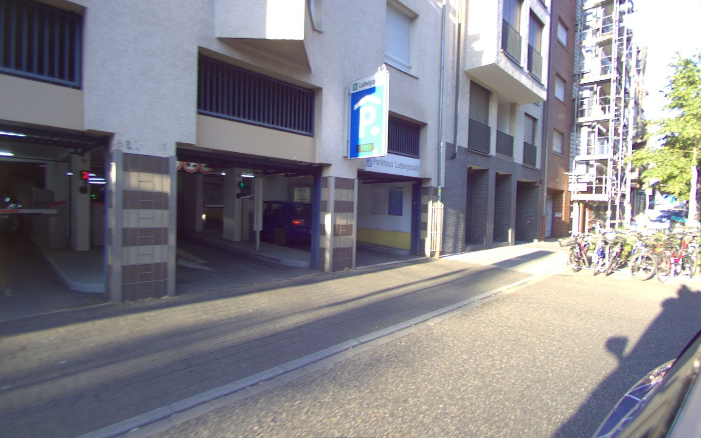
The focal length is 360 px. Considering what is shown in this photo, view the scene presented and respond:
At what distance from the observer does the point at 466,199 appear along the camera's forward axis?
12008 mm

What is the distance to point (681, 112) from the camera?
11729mm

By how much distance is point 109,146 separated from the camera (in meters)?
5.15

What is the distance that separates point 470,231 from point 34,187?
574 inches

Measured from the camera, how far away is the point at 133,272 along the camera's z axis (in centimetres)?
512

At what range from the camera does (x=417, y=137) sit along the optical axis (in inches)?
409

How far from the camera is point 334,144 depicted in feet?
25.4

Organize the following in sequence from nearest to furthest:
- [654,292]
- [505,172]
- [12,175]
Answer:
[654,292], [505,172], [12,175]

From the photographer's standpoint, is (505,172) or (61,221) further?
(505,172)

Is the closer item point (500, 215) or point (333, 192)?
point (333, 192)

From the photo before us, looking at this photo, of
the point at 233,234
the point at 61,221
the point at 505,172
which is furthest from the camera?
the point at 505,172

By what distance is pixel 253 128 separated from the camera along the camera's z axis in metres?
6.56

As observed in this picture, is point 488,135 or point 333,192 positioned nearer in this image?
point 333,192

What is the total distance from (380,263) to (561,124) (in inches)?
621

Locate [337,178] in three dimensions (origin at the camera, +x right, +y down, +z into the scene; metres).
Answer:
(-0.17, -0.76, 7.82)

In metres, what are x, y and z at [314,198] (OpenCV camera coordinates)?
(-0.71, -0.36, 8.18)

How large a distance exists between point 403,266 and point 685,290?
5.36 meters

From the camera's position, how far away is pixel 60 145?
21.5 ft

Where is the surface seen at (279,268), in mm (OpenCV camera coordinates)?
(-1465, 1145, 8002)

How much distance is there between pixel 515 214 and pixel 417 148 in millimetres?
6999

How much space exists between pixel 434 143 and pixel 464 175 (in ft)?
6.71

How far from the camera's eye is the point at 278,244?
11.5 metres

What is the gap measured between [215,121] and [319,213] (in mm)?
2924
